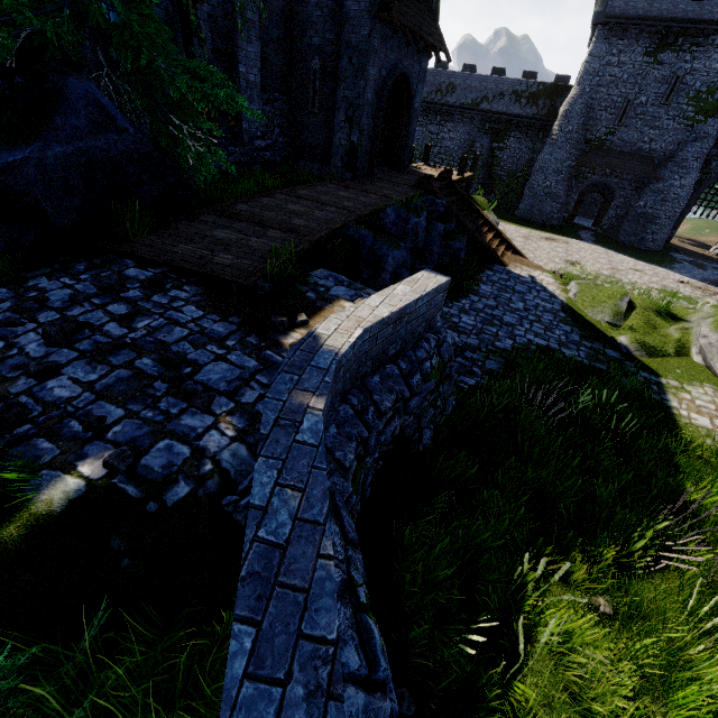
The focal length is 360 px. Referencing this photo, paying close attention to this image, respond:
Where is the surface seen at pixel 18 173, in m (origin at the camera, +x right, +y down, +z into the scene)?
(-4.31, -2.35, 4.54)

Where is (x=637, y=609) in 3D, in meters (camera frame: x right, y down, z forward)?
(3.15, 2.84, 4.06)

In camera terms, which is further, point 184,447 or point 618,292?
point 618,292

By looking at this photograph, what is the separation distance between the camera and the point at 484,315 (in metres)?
10.5

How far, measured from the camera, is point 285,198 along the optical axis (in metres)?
10.4

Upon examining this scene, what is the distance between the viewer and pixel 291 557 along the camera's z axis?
74.8 inches

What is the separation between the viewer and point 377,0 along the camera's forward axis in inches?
448

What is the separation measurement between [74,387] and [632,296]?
49.7 feet

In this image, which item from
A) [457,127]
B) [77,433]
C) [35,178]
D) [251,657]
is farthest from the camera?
[457,127]

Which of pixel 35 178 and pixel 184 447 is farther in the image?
pixel 35 178

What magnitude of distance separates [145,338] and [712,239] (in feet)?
194

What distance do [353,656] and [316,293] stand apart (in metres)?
4.77

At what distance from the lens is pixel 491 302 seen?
1136 centimetres

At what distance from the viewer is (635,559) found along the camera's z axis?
4773 mm

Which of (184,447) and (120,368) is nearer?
(184,447)

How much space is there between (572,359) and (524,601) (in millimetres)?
6041

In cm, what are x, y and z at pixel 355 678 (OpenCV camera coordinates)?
(-2, 178, 200)

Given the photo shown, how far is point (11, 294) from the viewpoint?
4.75 metres

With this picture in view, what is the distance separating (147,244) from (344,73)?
1037 centimetres

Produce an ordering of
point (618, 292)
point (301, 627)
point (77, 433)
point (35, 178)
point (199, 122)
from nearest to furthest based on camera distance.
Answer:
point (301, 627)
point (77, 433)
point (35, 178)
point (199, 122)
point (618, 292)

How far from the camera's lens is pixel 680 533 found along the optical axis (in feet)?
16.2

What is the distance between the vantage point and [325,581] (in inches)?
71.9

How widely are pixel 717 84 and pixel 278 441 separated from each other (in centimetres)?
3973
